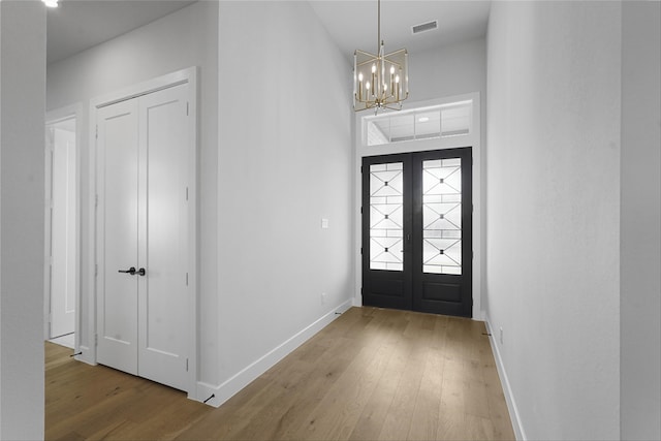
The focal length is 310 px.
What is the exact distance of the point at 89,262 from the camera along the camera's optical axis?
2.95 m

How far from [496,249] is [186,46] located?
3.22m

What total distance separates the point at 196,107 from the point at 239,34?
0.69 meters

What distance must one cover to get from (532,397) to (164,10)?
3517 mm

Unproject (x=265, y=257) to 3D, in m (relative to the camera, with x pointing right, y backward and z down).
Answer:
(-0.57, -2.73, 0.33)

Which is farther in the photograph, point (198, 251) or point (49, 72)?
point (49, 72)

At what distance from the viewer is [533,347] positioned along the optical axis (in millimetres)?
1475

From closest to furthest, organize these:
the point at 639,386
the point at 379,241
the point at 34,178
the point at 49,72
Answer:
the point at 639,386
the point at 34,178
the point at 49,72
the point at 379,241

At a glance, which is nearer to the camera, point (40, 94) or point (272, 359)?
point (40, 94)

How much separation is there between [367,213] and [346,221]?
38cm

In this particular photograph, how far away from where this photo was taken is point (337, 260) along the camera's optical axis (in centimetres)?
426

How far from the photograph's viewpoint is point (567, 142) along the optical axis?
102 centimetres

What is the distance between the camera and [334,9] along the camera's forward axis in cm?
362

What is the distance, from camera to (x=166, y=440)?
5.99 feet

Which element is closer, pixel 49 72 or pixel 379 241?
pixel 49 72

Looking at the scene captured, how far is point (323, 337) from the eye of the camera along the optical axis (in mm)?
3496

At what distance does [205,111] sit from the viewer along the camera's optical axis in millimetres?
2256

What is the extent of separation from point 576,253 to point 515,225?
1116 mm

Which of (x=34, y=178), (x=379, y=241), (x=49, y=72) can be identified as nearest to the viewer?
(x=34, y=178)

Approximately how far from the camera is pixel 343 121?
4.52 meters

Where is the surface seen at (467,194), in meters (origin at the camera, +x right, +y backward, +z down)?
(1.87, -4.20, -0.35)

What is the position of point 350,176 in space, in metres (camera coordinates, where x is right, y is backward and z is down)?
(0.31, -4.78, -0.69)

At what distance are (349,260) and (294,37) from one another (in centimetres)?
300
